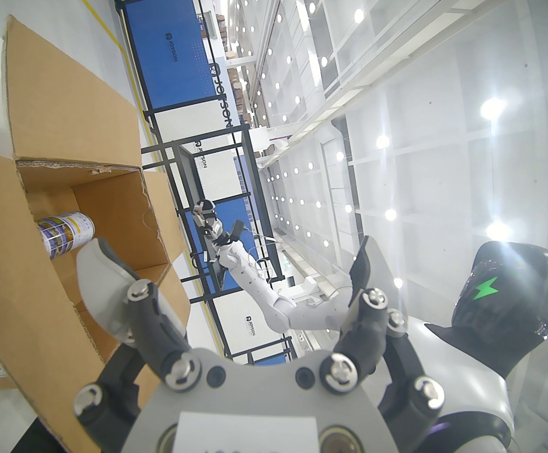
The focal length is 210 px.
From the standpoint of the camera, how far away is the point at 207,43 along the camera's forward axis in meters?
2.661

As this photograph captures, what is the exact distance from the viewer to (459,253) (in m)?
3.919

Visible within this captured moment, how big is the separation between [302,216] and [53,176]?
23.206 ft

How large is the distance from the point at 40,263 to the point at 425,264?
18.191 feet

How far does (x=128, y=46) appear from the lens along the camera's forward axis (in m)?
2.471

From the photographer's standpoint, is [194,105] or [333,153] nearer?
[194,105]

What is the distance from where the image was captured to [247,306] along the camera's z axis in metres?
3.280

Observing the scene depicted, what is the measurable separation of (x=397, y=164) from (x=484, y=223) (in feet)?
6.170

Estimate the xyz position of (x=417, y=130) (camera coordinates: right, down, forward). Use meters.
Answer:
(2.787, -1.859, 4.078)

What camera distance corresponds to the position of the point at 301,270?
681.6 centimetres

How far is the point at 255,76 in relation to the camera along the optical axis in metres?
6.297

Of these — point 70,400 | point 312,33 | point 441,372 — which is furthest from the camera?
point 312,33

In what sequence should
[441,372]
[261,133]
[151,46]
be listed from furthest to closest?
[261,133] > [151,46] > [441,372]

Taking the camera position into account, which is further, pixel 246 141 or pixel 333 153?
pixel 333 153

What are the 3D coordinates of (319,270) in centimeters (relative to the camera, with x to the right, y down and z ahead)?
(147.3, 142.8, 682.8)

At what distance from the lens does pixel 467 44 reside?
2.922m

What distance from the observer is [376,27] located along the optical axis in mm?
3623

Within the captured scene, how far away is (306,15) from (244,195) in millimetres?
4555

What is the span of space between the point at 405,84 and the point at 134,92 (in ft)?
15.288

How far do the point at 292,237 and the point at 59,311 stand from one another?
7.337 m

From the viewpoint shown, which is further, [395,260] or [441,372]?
[395,260]

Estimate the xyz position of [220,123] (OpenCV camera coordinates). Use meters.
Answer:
(-0.742, -1.432, 2.859)

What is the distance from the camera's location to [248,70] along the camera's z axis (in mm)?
6158
